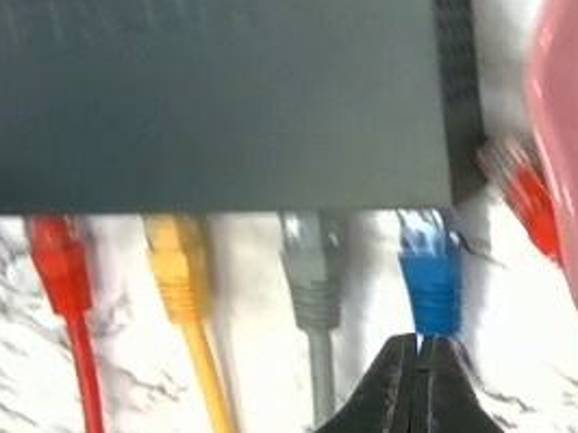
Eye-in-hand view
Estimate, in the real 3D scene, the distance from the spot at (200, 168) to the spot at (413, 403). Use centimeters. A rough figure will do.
Estimated: 12 centimetres.
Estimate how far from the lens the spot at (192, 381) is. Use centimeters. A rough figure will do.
27 centimetres, roughly.
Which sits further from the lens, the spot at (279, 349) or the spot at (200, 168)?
It would be the spot at (279, 349).
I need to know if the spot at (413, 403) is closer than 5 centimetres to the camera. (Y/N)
N
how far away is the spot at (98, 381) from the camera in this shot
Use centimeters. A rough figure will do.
Around 29 centimetres.
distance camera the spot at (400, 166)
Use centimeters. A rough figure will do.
The spot at (400, 166) sits about 19 centimetres away.
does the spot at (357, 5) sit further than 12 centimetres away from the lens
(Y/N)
Y
